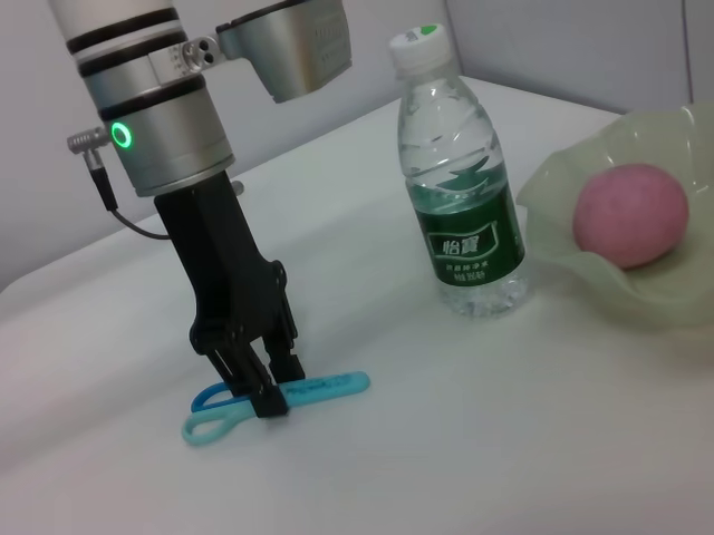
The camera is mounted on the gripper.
Scanning the picture left to right like English text, which would you reach first, the scissors near <304, 392> or the bottle near <450, 145>?
Options: the scissors | the bottle
the scissors
Putting the scissors near <304, 392> and the bottle near <450, 145> in a lunchbox without changing their sideways order in the image, on which side does the bottle near <450, 145> end up: left or right?
Options: left | right
right
After mirroring the image top-to-bottom, which would appear higher, the scissors near <304, 392> or the bottle near <450, 145>?
Options: the bottle | the scissors
the scissors
